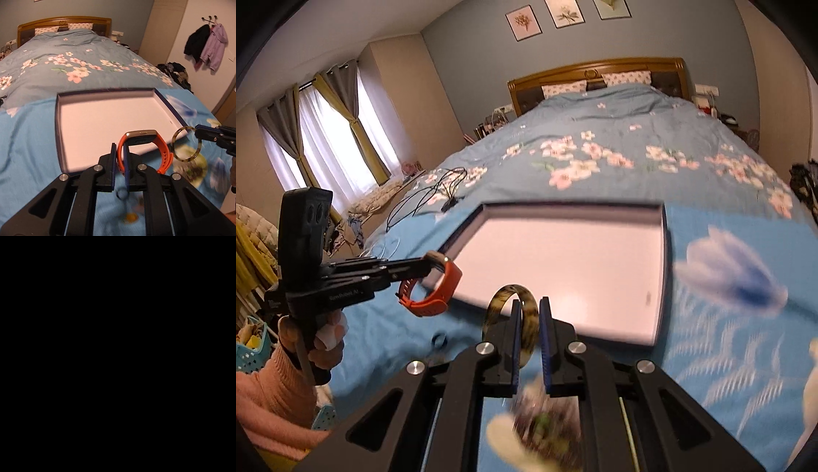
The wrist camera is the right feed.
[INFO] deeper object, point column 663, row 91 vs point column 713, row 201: Point column 663, row 91.
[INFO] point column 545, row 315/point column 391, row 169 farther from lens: Point column 391, row 169.
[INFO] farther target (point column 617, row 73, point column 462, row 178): Point column 617, row 73.
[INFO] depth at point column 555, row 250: 11 inches.
